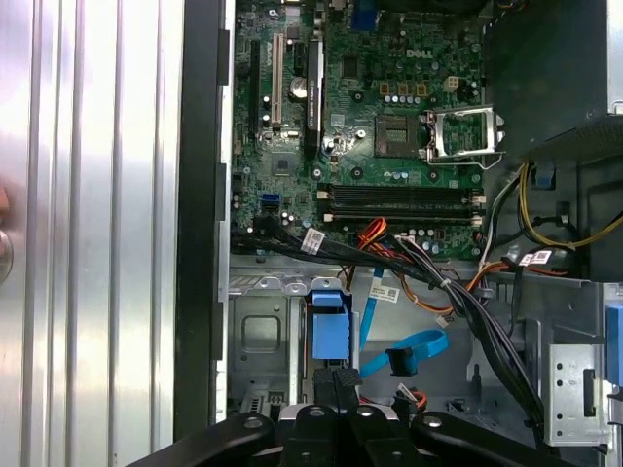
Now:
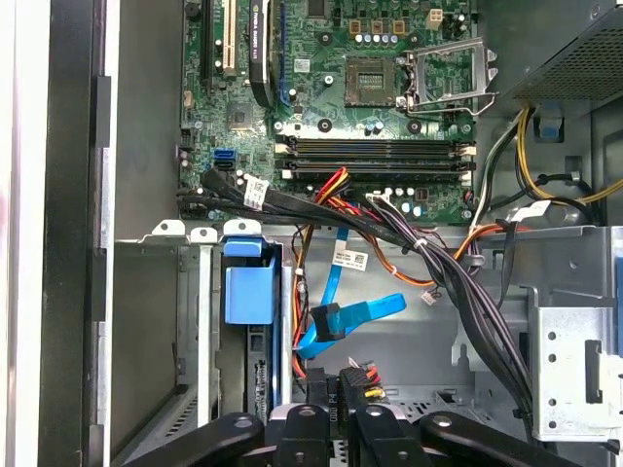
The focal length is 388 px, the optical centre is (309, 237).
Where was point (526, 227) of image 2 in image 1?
[530, 269]
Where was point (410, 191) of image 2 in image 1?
[430, 232]
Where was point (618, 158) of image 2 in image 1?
[599, 206]
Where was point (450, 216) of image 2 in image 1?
[462, 252]
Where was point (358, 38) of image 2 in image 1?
[387, 98]
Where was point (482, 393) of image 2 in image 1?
[487, 403]
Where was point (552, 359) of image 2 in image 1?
[559, 384]
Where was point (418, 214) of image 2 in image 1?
[436, 251]
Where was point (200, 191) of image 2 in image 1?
[251, 231]
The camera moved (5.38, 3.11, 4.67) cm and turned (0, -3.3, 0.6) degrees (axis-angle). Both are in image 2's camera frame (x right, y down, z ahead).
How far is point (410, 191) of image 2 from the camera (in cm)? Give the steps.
Same point in image 1: (430, 232)
Lens distortion: small
With the camera's turn undone = (430, 232) rotated by (0, 3.3, -0.6) degrees = (455, 230)
Parallax in x = 455 - 410 = 45 px
Pixels from centre = 455 - 309 = 146 px
Depth = (focal length × move right - pixels from centre × move ahead) / parallax = (388 × 5.38 - 146 × 4.67) / 45 = (2087.44 - 681.82) / 45 = 1405.62 / 45 = 31.2 cm
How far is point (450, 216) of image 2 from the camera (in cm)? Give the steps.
Same point in image 1: (462, 252)
Lens distortion: small
With the camera's turn undone = (462, 252) rotated by (0, 3.3, -0.6) degrees = (489, 251)
Parallax in x = 489 - 450 = 39 px
Pixels from centre = 489 - 309 = 180 px
Depth = (focal length × move right - pixels from centre × move ahead) / parallax = (388 × 5.38 - 180 × 4.67) / 39 = (2087.44 - 840.6) / 39 = 1246.84 / 39 = 32.0 cm
